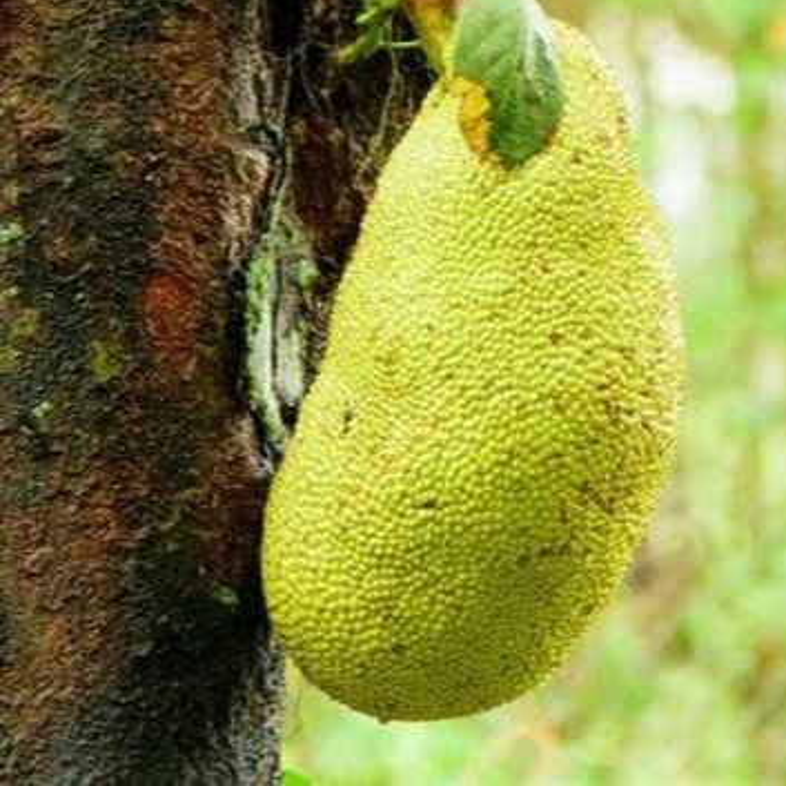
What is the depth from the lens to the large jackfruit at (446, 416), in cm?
334.6
